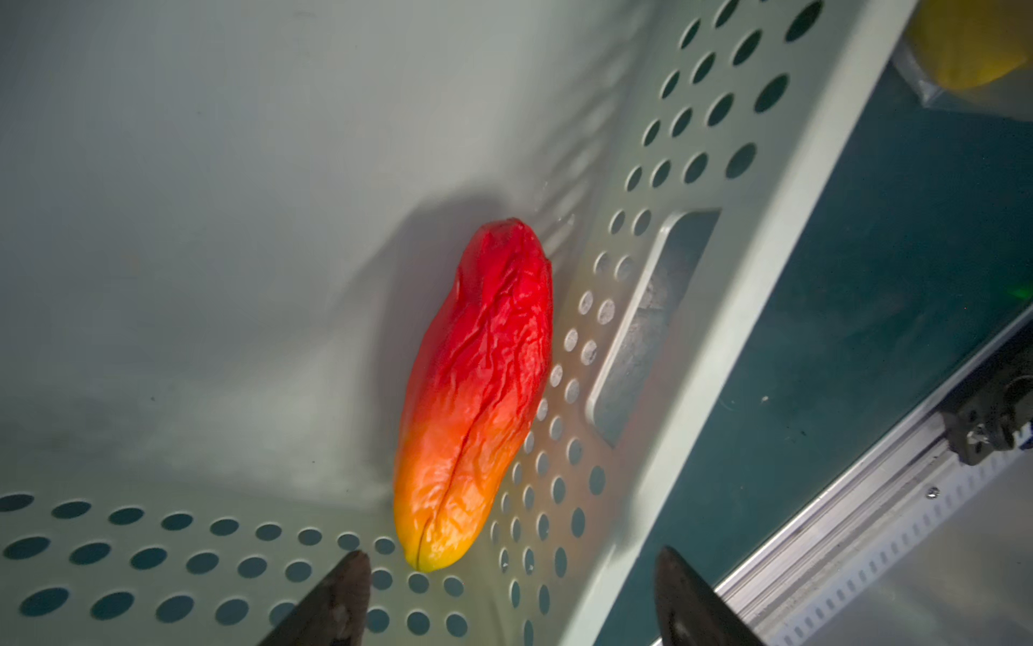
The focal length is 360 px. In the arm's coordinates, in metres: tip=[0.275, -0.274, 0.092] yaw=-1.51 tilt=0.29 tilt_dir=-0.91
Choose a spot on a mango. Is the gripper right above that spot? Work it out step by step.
Mango: pixel (475, 392)
Where the gripper would land: (486, 471)
Error right in the image ≈ -0.003 m
Error up in the image ≈ 0.027 m
Image right, in the arm's axes = (cos(yaw), sin(yaw)) = (cos(-1.51), sin(-1.51)) = (0.061, -0.998)
Image up, in the arm's axes = (-sin(yaw), cos(yaw)) = (0.998, 0.061)
Move = error right * image right + error up * image up = -0.003 * (0.061, -0.998) + 0.027 * (0.998, 0.061) = (0.027, 0.005) m
Target = tip + move = (0.275, -0.274) + (0.027, 0.005) = (0.302, -0.269) m
Length of the move = sqrt(0.027^2 + 0.005^2) = 0.027 m
Lined up (within 0.02 m)? 0.027 >= 0.02, so no
